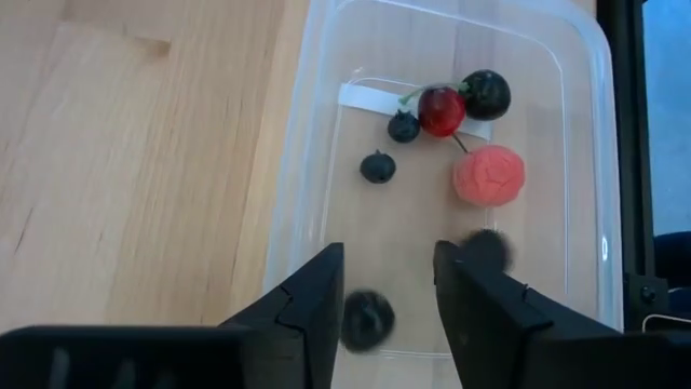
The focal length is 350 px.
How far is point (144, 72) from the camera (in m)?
0.154
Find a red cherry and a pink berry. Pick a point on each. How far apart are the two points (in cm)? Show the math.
Red cherry: at (442, 110), depth ≈ 16.0 cm
Pink berry: at (488, 176), depth ≈ 15.7 cm
Offset in the image plane ≈ 3.6 cm
Depth offset = 16.0 − 15.7 = 0.3 cm
Distance = √(offset in the image plane² + depth offset²) = √(3.6² + 0.3²) = 3.6 cm
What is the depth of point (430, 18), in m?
0.190
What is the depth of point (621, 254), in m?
0.188
